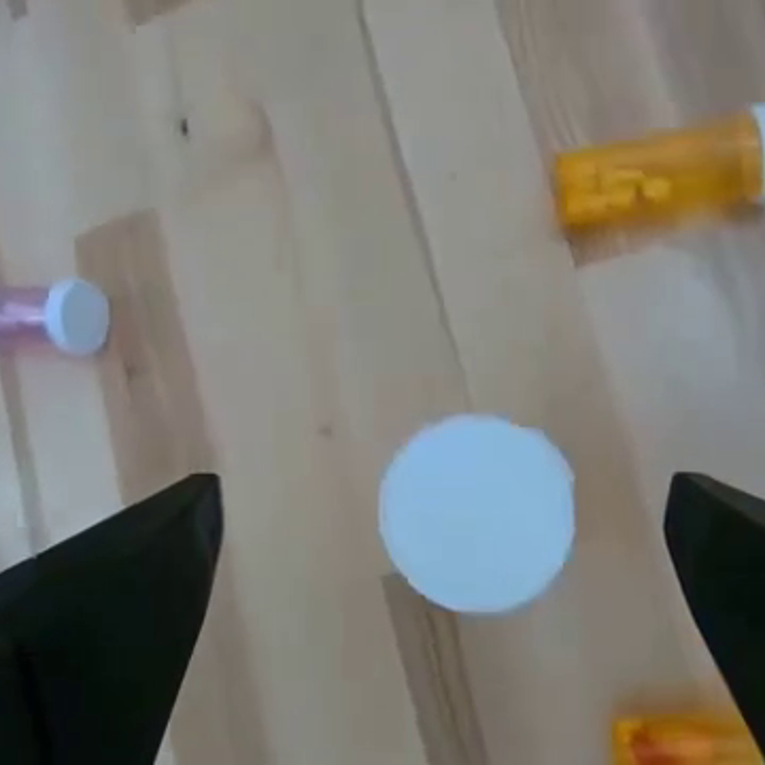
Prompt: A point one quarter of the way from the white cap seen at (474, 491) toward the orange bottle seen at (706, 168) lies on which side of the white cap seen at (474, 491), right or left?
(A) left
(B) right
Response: B

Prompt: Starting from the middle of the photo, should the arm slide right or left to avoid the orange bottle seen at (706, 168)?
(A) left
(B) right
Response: A

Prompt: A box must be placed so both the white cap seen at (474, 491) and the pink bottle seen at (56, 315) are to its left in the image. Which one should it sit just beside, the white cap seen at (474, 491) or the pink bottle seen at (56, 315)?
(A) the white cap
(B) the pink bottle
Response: A

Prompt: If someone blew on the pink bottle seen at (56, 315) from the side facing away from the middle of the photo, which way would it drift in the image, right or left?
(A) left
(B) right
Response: B

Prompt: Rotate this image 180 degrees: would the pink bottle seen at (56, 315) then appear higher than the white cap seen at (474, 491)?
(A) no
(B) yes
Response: A

